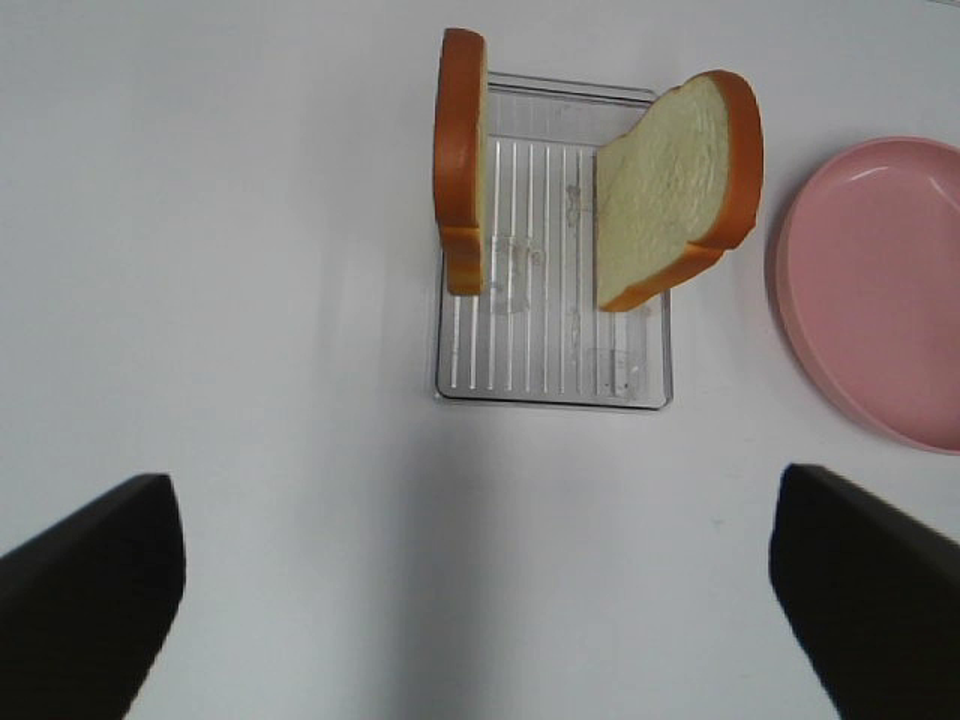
The left/right gap between the gripper fingers and the bread slice at <681, 179> measures 10.9 cm right.
In the gripper's frame, the bread slice at <681, 179>'s up/down displacement from the approach line is 0.8 cm up.
The approach-axis offset between the TCP and the bread slice at <681, 179> is 27.9 cm.
